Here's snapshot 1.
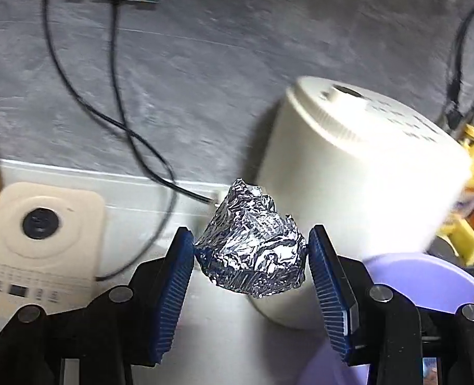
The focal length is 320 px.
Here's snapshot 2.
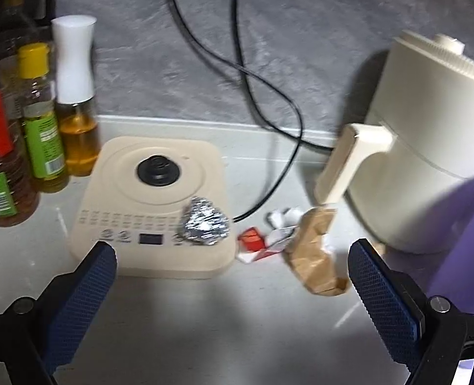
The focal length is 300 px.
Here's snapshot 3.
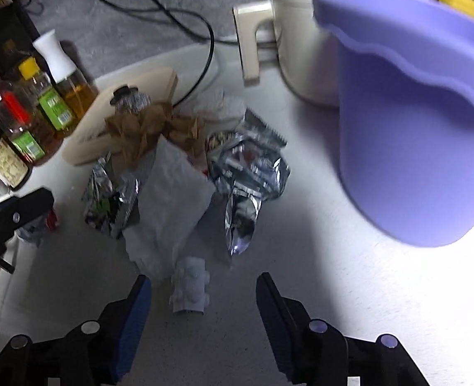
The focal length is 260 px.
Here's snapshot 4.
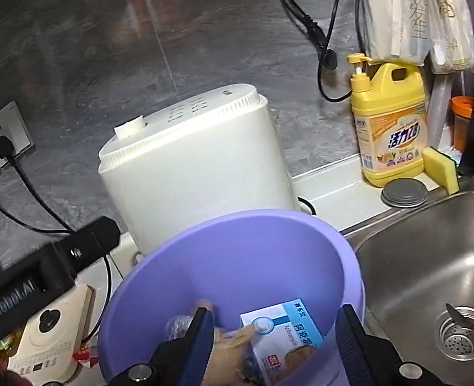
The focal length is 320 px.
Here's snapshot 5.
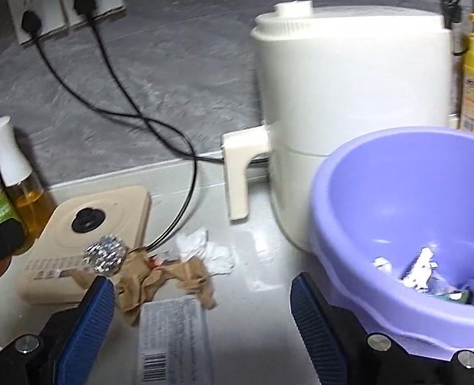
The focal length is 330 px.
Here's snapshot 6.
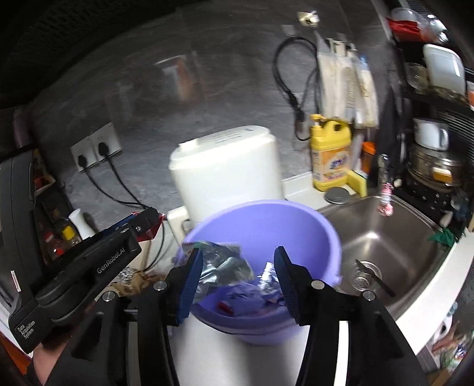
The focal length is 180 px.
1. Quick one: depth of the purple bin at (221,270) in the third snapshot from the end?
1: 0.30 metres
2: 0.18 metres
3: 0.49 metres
1
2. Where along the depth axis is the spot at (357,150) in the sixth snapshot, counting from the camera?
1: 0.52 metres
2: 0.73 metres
1
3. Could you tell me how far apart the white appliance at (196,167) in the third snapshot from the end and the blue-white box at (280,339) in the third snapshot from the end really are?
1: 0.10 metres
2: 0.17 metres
2
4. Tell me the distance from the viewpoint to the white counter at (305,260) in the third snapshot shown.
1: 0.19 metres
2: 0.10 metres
1
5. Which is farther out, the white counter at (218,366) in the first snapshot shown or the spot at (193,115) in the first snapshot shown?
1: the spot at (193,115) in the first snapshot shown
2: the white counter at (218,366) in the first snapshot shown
1
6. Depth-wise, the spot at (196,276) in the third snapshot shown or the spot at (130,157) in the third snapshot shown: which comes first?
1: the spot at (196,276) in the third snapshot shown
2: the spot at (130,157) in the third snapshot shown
1
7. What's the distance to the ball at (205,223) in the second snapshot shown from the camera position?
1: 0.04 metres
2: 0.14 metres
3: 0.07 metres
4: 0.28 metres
4
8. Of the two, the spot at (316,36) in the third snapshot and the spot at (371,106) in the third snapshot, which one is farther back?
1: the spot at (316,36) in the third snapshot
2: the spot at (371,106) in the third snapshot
1
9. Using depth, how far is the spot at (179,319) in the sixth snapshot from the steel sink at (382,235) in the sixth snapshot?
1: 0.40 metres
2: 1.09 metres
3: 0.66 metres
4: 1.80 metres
3
